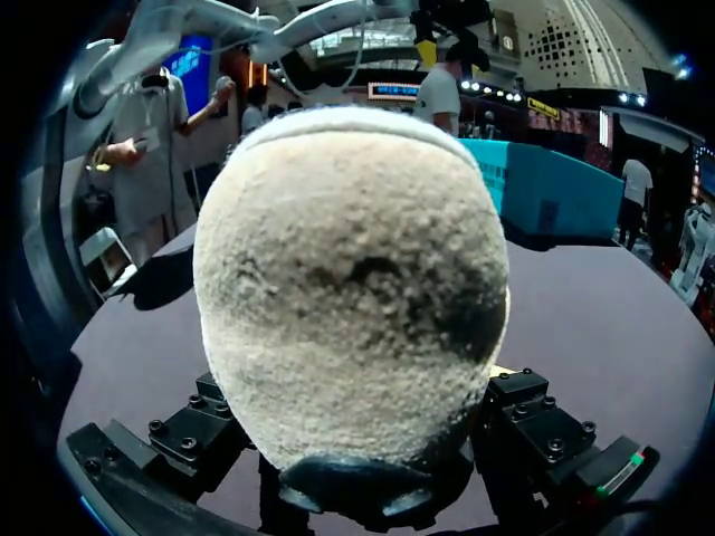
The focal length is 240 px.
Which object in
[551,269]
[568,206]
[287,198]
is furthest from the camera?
[568,206]

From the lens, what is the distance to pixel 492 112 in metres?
3.55

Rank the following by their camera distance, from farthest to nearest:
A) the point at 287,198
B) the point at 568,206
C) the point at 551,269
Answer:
1. the point at 568,206
2. the point at 551,269
3. the point at 287,198

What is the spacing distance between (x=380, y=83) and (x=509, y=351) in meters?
6.35

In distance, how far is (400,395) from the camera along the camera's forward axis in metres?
0.04

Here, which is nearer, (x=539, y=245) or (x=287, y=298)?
(x=287, y=298)

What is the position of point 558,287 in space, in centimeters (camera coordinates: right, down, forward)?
(19.5, 1.4, 19.3)

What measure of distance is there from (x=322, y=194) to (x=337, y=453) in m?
0.06

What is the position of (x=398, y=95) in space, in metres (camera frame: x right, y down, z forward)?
(0.606, -4.355, 4.490)

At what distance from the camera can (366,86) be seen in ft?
14.47

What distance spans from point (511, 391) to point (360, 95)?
6.30m

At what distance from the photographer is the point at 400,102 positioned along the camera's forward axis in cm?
456.8

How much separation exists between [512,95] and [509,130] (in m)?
0.91

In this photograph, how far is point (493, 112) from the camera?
3.62 metres

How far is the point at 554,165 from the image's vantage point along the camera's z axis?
0.24 meters

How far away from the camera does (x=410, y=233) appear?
0.130ft

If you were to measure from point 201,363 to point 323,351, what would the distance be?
145 mm

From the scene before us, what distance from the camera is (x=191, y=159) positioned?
7.376 feet

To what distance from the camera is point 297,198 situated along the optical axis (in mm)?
37

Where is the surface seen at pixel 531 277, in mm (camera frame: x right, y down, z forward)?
(168, 3, 210)

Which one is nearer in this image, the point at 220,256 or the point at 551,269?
the point at 220,256

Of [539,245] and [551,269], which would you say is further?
[539,245]

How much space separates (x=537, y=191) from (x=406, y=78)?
609.8 cm
